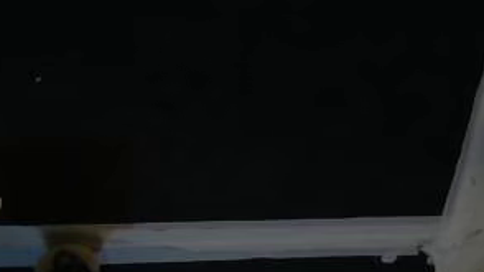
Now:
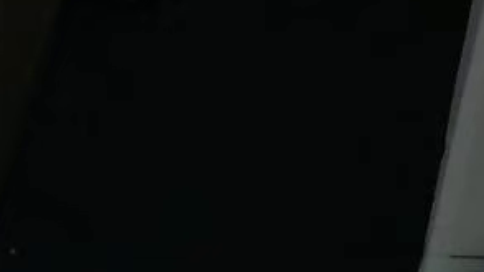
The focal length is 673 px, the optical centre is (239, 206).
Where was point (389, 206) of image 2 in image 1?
[446, 18]
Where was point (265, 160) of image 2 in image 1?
out of view
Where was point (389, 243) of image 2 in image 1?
[445, 61]
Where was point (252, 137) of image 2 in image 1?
out of view
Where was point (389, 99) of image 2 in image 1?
out of view
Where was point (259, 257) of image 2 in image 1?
[300, 80]
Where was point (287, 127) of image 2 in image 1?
out of view
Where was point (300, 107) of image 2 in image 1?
out of view
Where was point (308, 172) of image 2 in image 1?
out of view
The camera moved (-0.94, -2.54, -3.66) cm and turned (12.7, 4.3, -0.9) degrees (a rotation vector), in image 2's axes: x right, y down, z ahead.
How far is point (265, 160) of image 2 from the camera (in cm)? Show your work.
Same point in image 1: out of view, so can't triangulate
Estimated depth ~ 56.5 cm
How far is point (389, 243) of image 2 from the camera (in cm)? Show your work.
Same point in image 1: (445, 61)
Lens distortion: small
With the camera's turn undone = (445, 61) rotated by (-12.7, -4.3, 0.9) degrees = (388, 216)
Shift in y = 216 - 243 = -27 px
Pixels from centre = 216 - 206 = 10 px
Depth = (focal length * move down - pixels from centre * move ahead) / shift = (673 * (-2.54) - 10 * (-3.66)) / (-27) = (-1709.42 - (-36.6)) / (-27) = -1672.82 / (-27) = 62.0 cm
